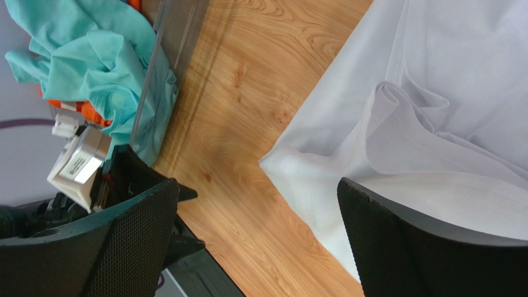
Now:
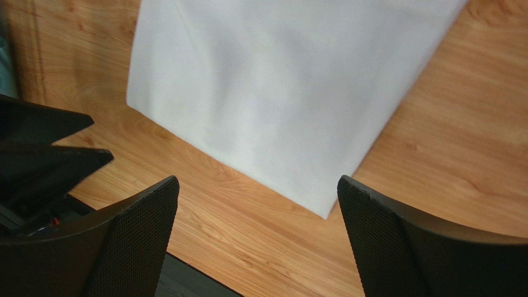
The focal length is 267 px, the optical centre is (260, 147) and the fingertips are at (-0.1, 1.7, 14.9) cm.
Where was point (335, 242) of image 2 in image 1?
out of view
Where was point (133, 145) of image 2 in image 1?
[245, 196]
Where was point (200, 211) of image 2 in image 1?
[281, 267]
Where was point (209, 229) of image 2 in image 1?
[283, 284]
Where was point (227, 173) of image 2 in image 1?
[319, 249]
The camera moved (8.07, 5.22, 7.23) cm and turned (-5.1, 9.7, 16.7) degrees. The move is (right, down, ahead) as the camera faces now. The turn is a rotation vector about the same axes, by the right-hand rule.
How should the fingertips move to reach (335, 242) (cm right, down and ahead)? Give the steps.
Same point in image 1: out of view, so can't triangulate
Estimated depth ≈ 26.3 cm
Right of the camera = (x - centre x) · depth / focal length = (335 - 260) · 26.3 / 267 = 7.4 cm
Down from the camera = (y - centre y) · depth / focal length = (242 - 147) · 26.3 / 267 = 9.4 cm
Offset = (right, down, depth) - fingertips = (7.4, 9.4, 26.3) - (-0.1, 1.7, 14.9) = (7.5, 7.7, 11.4) cm
Between the fingers? no
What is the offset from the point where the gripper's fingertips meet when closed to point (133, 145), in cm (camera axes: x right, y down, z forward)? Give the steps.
Same point in image 1: (245, 196)
Lens distortion: small
Corrected for the turn = (245, 196) rotated by (5.1, -9.7, -16.7) degrees = (211, 182)
Parallax in x = 211 - 133 = 78 px
Pixels from centre = 211 - 260 = -49 px
Depth = (focal length · move right - pixels from centre · move ahead) / parallax = (267 · 8.07 - (-49) · 7.23) / 78 = (2154.69 - (-354.27)) / 78 = 2508.96 / 78 = 32.2 cm
Right of the camera = (x - centre x) · depth / focal length = (133 - 260) · 32.2 / 267 = -15.3 cm
Down from the camera = (y - centre y) · depth / focal length = (145 - 147) · 32.2 / 267 = -0.2 cm
Offset = (right, down, depth) - fingertips = (-15.3, -0.2, 32.2) - (-0.1, 1.7, 14.9) = (-15.2, -1.9, 17.3) cm
Between the fingers? no
